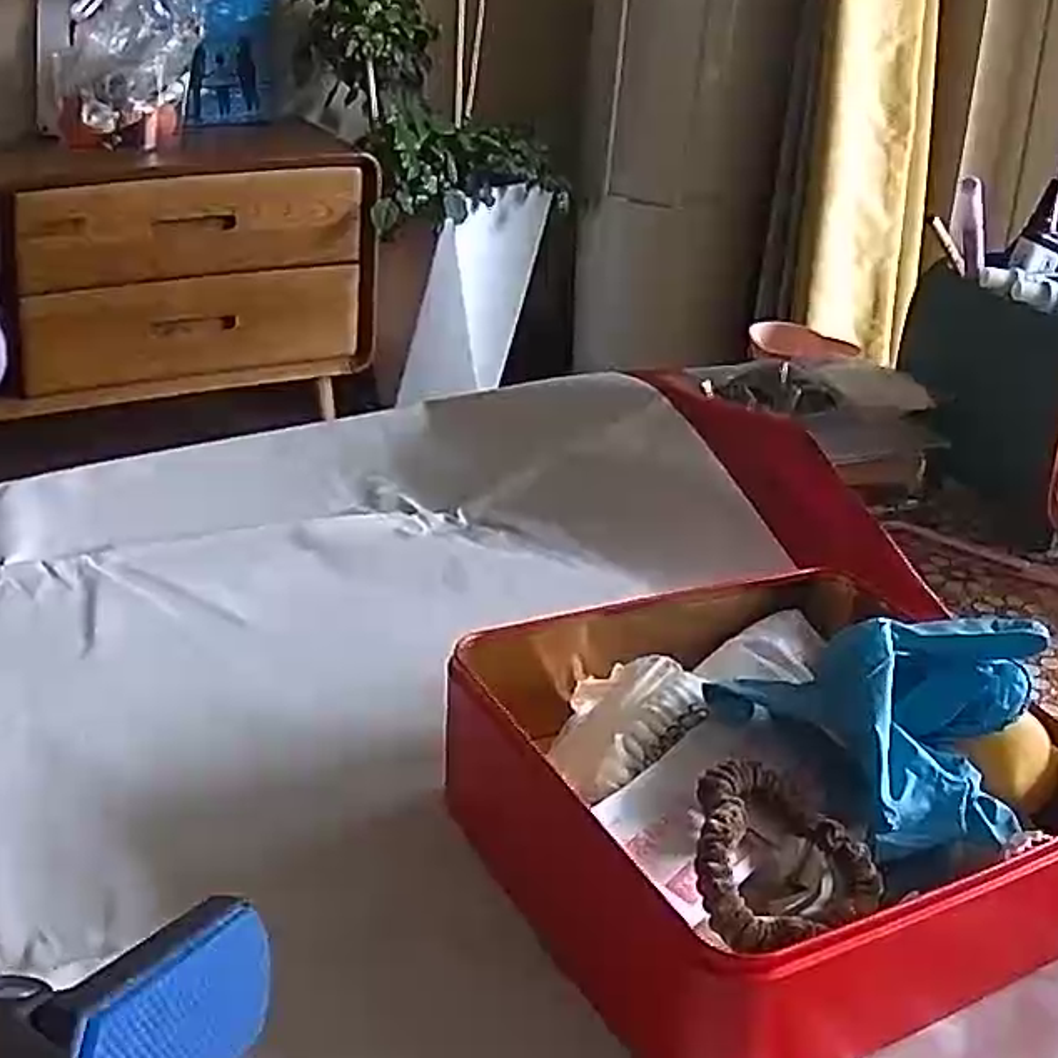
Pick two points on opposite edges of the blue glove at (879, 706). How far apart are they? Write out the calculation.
Actual size ≈ 7.9 cm
Edges: (878, 619), (882, 865)
Apparent size = √((882 − 878)² + (865 − 619)²) = 246 px
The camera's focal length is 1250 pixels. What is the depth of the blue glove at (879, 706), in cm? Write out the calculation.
Distance from the camera = focal length × actual size ÷ apparent size = 1250 × 7.9 ÷ 246 = 40.1 cm
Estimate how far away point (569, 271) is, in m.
2.08
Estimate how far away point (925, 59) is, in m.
1.69
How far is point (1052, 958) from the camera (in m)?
0.41
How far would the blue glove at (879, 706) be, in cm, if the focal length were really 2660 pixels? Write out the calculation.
Distance from the camera = focal length × actual size ÷ apparent size = 2660 × 7.9 ÷ 246 = 85.4 cm
